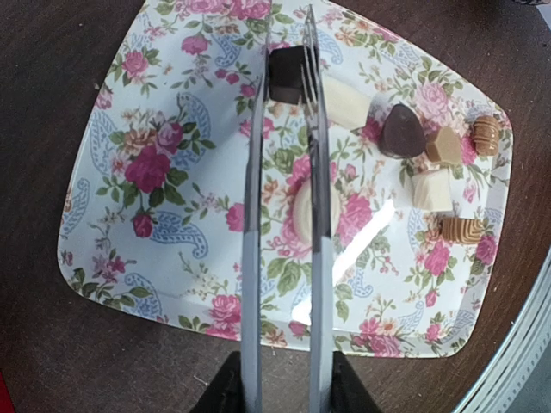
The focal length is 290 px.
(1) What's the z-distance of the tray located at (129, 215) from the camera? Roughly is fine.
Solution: 14 centimeters.
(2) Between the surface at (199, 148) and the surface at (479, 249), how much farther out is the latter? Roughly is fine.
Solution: 5 centimeters.
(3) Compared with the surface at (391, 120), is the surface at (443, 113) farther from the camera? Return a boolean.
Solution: True
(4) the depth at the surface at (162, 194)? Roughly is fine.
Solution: 15 centimeters.
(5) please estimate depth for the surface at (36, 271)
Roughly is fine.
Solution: 13 centimeters.
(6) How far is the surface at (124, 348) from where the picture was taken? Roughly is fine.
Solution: 15 centimeters.
